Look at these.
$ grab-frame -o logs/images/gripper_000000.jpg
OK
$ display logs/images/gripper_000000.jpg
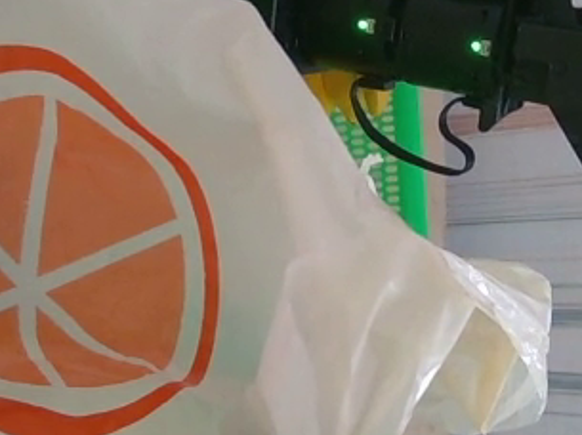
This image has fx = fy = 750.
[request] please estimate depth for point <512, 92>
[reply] 13.0 inches
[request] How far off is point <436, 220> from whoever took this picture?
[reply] 32.3 inches
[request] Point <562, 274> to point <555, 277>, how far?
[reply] 0.3 inches
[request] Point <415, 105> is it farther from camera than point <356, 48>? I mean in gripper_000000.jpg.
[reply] yep
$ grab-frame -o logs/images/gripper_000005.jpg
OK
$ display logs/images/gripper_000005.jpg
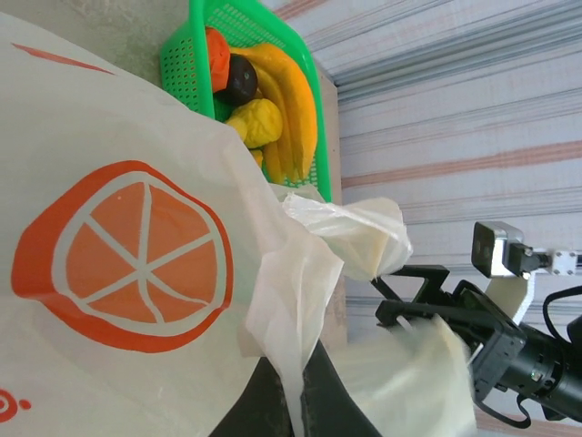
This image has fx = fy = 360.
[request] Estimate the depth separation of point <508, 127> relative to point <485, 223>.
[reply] 17.0 inches
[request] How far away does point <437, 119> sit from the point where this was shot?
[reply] 31.9 inches
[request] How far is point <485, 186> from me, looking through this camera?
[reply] 29.5 inches
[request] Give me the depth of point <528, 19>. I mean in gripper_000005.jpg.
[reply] 27.7 inches
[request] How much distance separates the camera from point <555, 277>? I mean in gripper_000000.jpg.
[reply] 32.1 inches
